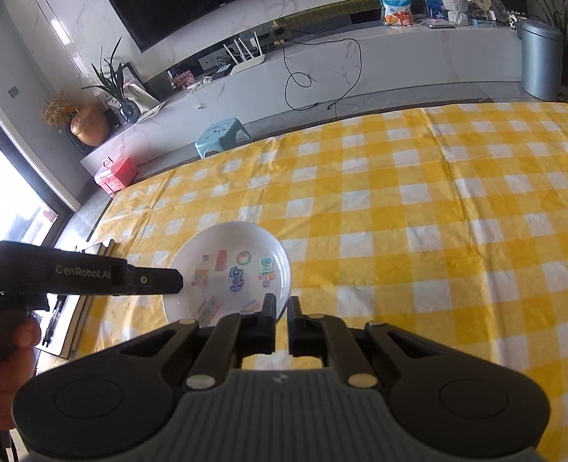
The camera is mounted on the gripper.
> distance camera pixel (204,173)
43.9 centimeters
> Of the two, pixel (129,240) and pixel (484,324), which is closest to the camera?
pixel (484,324)
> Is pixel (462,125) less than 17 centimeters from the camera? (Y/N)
N
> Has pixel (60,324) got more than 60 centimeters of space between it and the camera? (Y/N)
N
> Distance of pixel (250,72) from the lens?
123.6 centimeters
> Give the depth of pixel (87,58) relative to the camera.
130.6 centimeters
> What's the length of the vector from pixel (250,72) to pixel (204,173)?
107.0 centimeters
